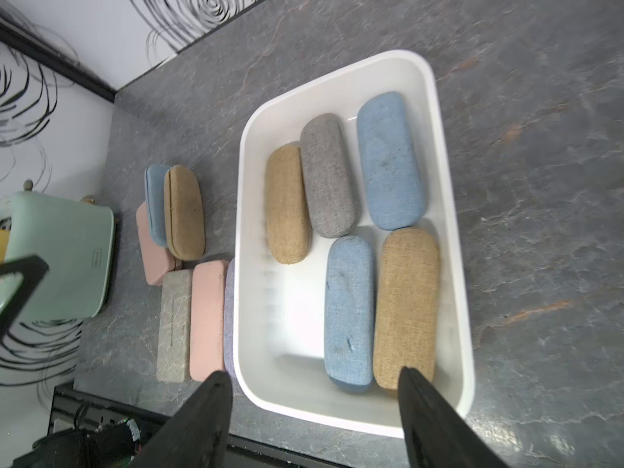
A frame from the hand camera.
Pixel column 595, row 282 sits 23.2 cm from the camera.
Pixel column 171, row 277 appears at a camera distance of 44.4 cm.
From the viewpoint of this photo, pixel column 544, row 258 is 25.1 cm away.
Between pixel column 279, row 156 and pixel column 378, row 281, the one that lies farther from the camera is pixel column 279, row 156.
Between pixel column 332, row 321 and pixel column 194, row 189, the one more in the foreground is pixel column 332, row 321.
